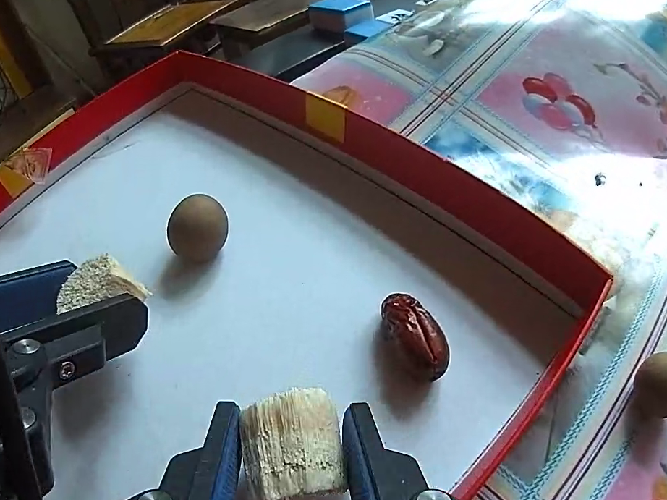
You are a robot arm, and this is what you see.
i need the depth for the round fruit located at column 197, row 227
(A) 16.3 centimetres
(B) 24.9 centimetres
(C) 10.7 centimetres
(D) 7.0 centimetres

A

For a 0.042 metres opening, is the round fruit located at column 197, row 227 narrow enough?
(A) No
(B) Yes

B

